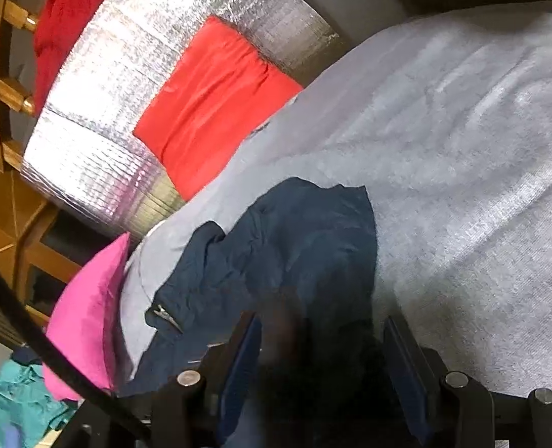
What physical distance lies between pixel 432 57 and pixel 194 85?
59.5cm

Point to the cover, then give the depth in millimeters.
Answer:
(541, 210), 135 millimeters

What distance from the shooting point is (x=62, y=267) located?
0.88 m

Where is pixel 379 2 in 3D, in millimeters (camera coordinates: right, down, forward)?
(272, -649, 697)

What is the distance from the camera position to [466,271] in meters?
0.16

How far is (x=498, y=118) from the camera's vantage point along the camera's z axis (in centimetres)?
19.0

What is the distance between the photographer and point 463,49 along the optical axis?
0.26 meters

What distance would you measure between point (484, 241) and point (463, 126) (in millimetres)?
114

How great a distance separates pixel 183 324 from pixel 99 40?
0.81 metres

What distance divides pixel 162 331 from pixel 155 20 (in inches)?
30.35

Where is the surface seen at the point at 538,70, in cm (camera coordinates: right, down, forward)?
(22.1, -14.1, 17.3)

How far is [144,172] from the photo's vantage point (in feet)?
3.16

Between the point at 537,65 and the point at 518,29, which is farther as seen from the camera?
the point at 518,29

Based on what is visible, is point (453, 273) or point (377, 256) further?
point (377, 256)

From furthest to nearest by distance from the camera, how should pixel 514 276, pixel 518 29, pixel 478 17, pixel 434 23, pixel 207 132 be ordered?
1. pixel 207 132
2. pixel 434 23
3. pixel 478 17
4. pixel 518 29
5. pixel 514 276

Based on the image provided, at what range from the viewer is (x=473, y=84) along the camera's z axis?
0.23 m

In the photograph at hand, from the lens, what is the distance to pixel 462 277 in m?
0.16

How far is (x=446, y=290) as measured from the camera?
167mm
